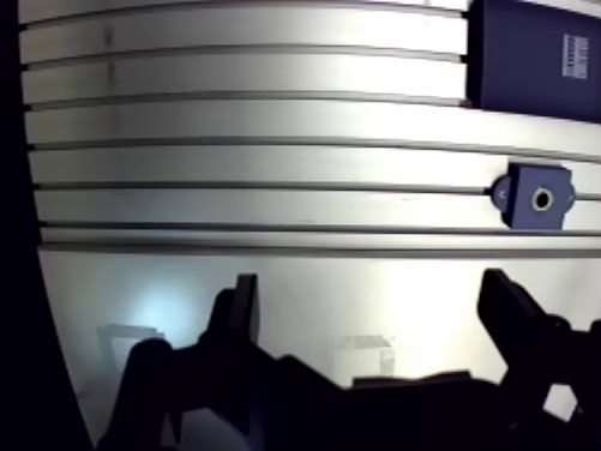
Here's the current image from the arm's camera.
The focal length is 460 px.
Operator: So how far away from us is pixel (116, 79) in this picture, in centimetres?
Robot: Looks like 46.3 centimetres.
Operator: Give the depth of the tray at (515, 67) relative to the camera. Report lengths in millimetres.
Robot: It's 452 millimetres away.
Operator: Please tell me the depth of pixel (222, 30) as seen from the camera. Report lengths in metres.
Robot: Approximately 0.447 metres.
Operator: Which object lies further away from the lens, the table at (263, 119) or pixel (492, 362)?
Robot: Pixel (492, 362), by depth.
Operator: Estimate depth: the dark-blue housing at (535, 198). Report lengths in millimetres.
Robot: Estimated at 485 millimetres.
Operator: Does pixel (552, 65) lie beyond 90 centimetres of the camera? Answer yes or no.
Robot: no
